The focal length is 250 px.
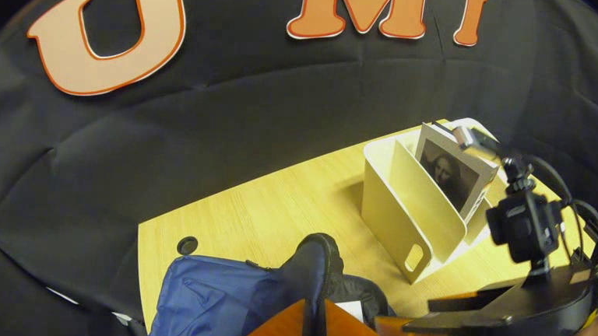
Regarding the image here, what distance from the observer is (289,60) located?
46.6 centimetres

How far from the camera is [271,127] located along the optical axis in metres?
0.59

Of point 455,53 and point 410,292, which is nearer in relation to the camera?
point 410,292

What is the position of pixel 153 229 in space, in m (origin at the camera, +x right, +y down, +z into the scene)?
(-0.399, 0.174, 0.578)

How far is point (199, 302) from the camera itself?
1.018ft

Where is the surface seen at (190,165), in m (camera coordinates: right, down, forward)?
(-0.258, -0.014, 0.556)

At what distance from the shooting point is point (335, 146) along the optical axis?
0.74 m

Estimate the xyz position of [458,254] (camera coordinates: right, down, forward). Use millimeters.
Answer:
(346, 200, 427)

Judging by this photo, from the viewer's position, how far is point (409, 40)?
511mm

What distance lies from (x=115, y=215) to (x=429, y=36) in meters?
0.98

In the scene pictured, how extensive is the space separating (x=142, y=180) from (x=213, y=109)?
259 millimetres

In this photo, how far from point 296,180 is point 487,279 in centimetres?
55.8

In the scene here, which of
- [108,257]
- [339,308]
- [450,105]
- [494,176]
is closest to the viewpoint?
[339,308]

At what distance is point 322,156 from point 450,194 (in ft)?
1.37

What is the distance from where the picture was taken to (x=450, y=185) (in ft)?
1.29

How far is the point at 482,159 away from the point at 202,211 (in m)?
0.64

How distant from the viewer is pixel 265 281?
338mm

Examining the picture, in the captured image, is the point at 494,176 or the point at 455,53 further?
the point at 455,53

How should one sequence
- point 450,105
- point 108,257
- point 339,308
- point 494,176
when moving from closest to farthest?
1. point 339,308
2. point 494,176
3. point 108,257
4. point 450,105

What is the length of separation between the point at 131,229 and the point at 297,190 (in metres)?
0.49

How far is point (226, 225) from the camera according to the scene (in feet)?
1.88

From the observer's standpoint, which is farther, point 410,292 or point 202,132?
point 202,132

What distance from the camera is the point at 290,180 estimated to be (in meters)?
0.68
